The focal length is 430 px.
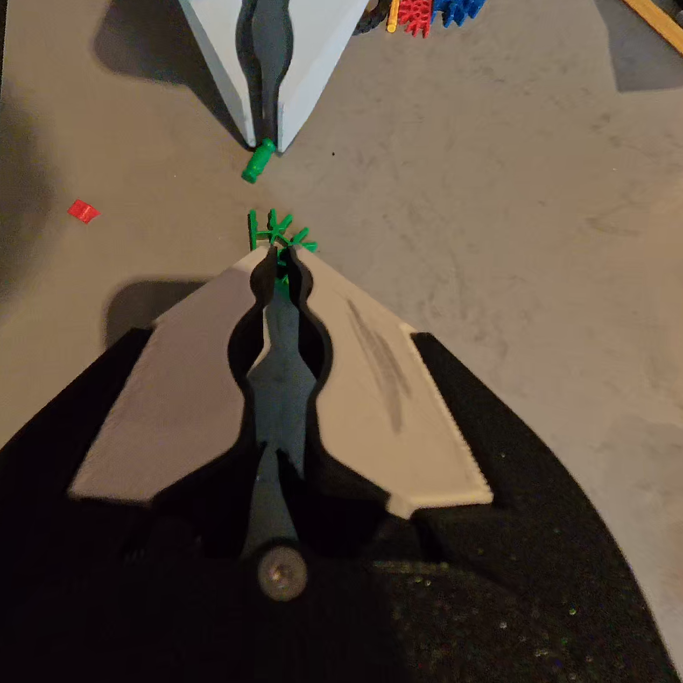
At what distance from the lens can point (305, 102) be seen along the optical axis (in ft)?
0.459

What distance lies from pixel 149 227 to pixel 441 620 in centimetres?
14.6

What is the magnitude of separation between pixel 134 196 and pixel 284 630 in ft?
0.491

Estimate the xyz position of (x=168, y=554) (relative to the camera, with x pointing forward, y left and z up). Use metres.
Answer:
(0.057, 0.023, -0.027)

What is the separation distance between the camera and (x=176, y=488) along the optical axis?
0.211 ft

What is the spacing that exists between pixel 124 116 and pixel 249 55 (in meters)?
0.059

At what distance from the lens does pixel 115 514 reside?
2.39 inches

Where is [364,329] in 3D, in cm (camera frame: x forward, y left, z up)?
(9.9, -0.4, 0.4)

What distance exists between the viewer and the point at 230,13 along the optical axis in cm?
11.7

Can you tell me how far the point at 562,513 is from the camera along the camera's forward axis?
2.76 inches

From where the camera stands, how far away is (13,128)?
14.2 cm

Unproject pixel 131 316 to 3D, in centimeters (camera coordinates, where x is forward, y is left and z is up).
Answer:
(14.4, 7.5, 1.0)

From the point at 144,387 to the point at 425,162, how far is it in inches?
5.72

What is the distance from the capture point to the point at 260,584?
2.10 inches

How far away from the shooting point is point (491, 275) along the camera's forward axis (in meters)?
0.173

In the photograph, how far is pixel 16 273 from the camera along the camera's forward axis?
0.450 ft
